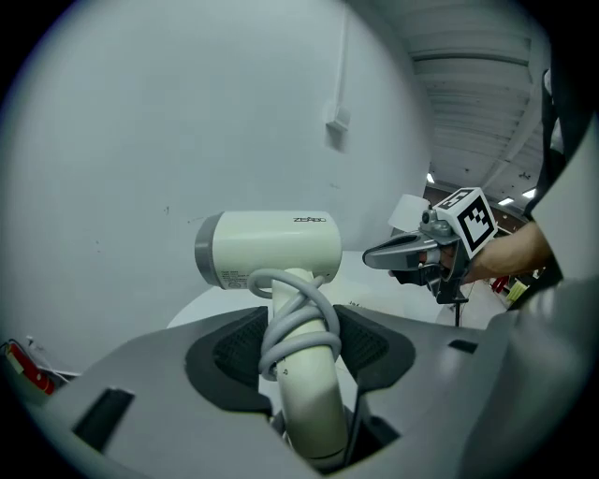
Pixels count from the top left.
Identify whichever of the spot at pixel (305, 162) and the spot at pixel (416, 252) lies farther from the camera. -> spot at pixel (305, 162)
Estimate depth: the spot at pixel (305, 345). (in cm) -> 6.4
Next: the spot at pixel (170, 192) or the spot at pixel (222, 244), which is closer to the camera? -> spot at pixel (222, 244)
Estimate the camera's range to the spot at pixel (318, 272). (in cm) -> 10.7
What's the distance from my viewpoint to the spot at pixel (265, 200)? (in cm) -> 43.1
